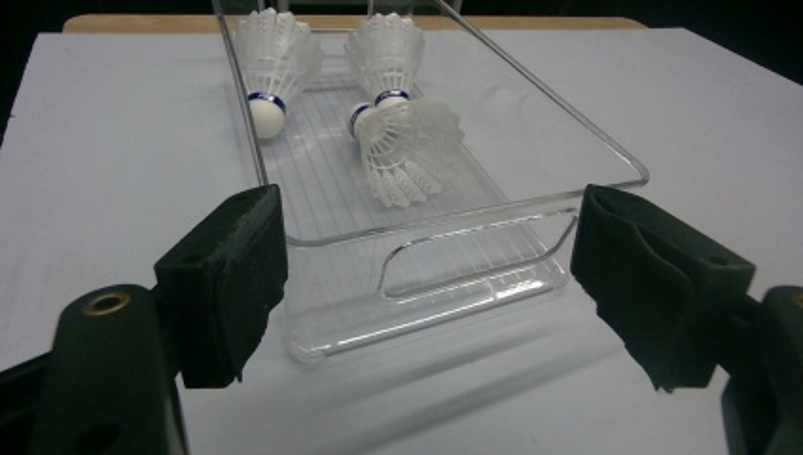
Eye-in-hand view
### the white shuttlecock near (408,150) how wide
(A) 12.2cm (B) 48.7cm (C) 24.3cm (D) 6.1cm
(D) 6.1cm

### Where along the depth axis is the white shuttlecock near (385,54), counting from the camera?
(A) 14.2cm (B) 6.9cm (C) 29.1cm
(C) 29.1cm

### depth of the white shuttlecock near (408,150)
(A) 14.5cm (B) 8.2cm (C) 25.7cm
(C) 25.7cm

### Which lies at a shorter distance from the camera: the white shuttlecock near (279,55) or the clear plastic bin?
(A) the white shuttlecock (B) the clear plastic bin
(B) the clear plastic bin

